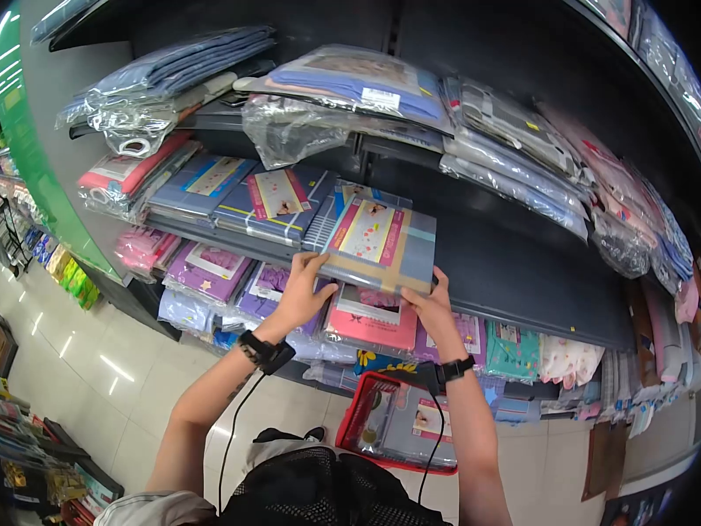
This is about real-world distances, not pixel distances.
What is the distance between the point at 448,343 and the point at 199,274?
0.799 m

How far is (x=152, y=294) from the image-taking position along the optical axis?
1.097 metres

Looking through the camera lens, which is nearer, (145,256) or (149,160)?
(149,160)

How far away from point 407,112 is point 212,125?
336mm

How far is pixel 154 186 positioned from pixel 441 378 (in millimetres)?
897

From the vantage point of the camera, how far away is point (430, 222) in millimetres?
685

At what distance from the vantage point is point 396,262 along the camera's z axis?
0.571 meters

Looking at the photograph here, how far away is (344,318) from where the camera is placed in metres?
0.818

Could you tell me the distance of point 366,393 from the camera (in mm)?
1048

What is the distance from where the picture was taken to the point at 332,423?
1.384 m

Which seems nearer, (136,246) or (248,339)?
(248,339)

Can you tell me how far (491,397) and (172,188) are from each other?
1.448 meters

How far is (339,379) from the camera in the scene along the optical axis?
1359mm

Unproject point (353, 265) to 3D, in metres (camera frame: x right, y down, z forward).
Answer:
(0.006, 0.006, 0.546)

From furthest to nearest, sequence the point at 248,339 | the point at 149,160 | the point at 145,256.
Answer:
the point at 145,256 > the point at 149,160 > the point at 248,339

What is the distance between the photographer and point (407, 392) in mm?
829

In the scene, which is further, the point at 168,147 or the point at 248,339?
the point at 168,147

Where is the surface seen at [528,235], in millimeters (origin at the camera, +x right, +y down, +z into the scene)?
(573, -86, 725)

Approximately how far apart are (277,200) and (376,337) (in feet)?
1.605

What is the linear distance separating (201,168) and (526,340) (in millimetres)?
1318

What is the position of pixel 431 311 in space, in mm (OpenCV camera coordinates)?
(152, 89, 481)

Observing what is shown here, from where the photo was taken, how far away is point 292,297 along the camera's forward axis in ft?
1.515

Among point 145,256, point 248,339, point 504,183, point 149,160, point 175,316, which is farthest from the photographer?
point 175,316
